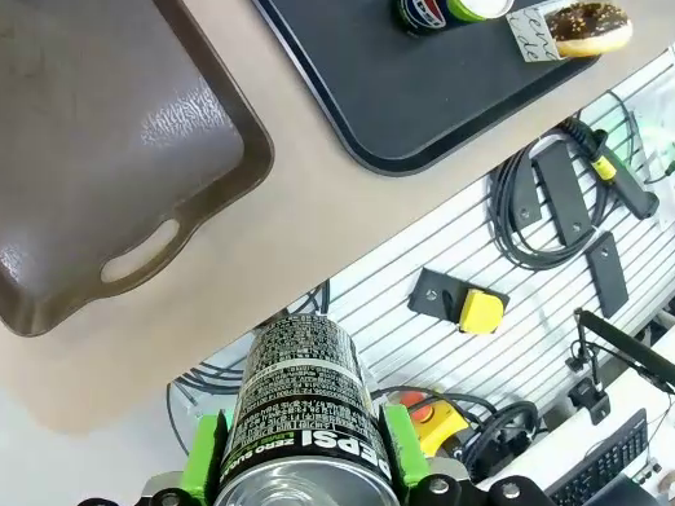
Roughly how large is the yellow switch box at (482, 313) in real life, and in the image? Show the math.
True size: about 6.0 cm
Edges: (475, 334), (489, 293)
Size in the image = sqrt((489 - 475)^2 + (334 - 293)^2) = 43 px
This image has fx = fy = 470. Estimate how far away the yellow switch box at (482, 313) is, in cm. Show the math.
Depth = focal length * true size / size in the image = 470 * 6.0 / 43 = 65.6 cm
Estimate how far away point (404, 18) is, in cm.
33.2
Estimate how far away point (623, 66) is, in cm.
39.5
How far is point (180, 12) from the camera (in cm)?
31.6
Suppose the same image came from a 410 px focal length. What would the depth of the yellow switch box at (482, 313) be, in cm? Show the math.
Depth = focal length * true size / size in the image = 410 * 6.0 / 43 = 57.2 cm
